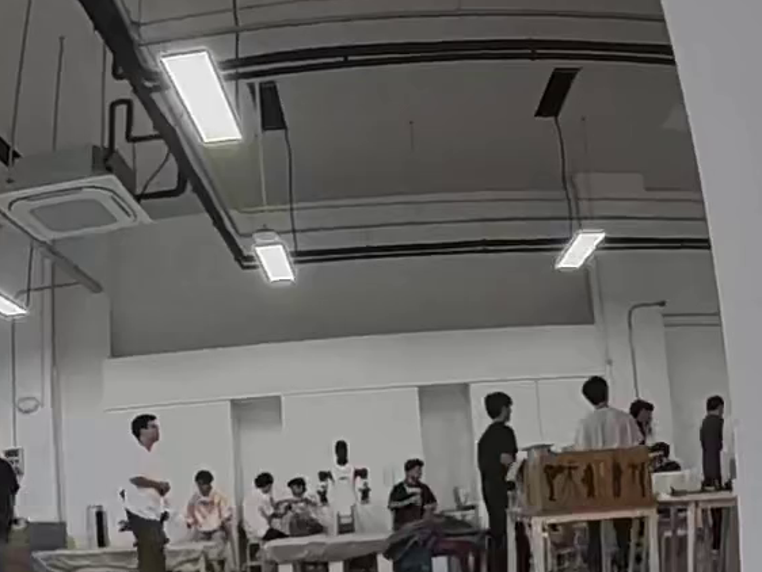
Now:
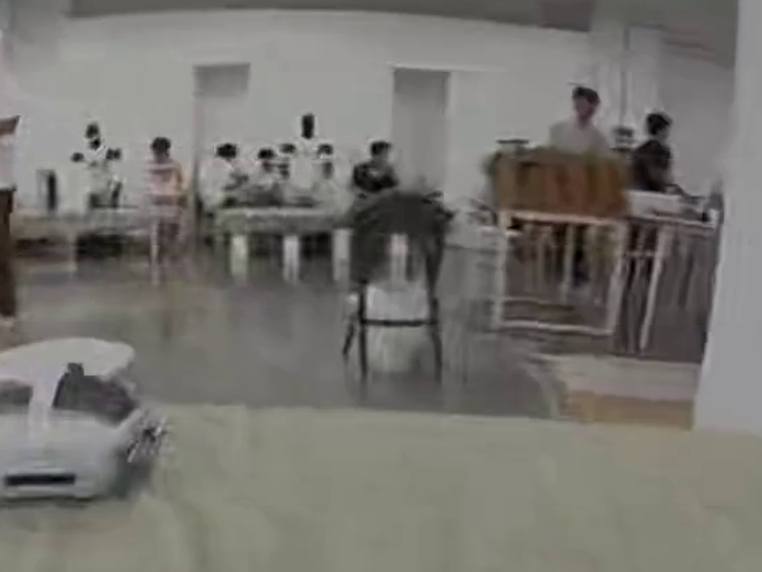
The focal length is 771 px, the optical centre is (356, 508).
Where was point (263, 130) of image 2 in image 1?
[299, 459]
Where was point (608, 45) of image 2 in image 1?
[613, 332]
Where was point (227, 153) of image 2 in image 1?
[265, 483]
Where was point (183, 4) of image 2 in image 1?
[214, 341]
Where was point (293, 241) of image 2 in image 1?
[337, 567]
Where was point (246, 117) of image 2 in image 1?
[281, 446]
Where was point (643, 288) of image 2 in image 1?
[680, 567]
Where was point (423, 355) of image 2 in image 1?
out of view
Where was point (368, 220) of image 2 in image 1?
[407, 545]
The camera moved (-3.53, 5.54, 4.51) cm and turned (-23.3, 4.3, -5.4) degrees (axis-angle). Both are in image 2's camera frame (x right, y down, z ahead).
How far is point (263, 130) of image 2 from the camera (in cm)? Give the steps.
Same point in image 1: (299, 459)
Lens distortion: too large to triangulate
Depth by eye ≈ 659.1 cm
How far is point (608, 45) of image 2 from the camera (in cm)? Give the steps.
Same point in image 1: (613, 332)
Lens distortion: too large to triangulate
Depth by eye ≈ 630.7 cm
